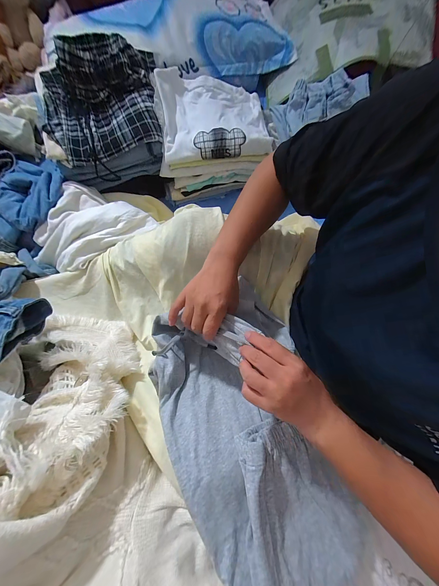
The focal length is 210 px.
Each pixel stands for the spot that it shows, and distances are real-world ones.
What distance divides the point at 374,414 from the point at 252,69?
0.990 metres

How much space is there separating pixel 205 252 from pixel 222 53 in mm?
689

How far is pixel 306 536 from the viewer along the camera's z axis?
283 mm

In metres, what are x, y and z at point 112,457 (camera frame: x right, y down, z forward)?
(-0.160, 0.245, 0.312)

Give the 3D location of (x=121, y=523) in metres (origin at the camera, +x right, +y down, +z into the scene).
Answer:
(-0.132, 0.311, 0.282)

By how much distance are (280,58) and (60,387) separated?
1066 millimetres

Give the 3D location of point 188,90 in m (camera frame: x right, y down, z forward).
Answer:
(-0.074, -0.489, 0.505)

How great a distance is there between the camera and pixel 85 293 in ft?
1.556

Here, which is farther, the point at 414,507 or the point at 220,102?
the point at 220,102

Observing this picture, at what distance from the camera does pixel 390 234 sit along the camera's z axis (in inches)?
7.79

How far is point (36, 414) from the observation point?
30.8 centimetres

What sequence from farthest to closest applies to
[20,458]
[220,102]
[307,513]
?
[220,102] → [307,513] → [20,458]

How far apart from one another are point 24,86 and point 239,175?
626 mm

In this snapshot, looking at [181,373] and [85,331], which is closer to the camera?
[181,373]

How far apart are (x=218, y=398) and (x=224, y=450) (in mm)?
71

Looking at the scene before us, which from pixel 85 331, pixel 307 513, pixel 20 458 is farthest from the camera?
pixel 85 331

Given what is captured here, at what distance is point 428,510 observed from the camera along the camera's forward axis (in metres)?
0.197

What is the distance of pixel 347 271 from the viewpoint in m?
0.242

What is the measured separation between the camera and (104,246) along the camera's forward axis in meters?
0.473

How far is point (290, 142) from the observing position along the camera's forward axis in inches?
11.94

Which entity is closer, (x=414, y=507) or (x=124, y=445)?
(x=414, y=507)

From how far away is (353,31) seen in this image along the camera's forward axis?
0.593m

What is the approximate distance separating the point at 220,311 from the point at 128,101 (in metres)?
0.518
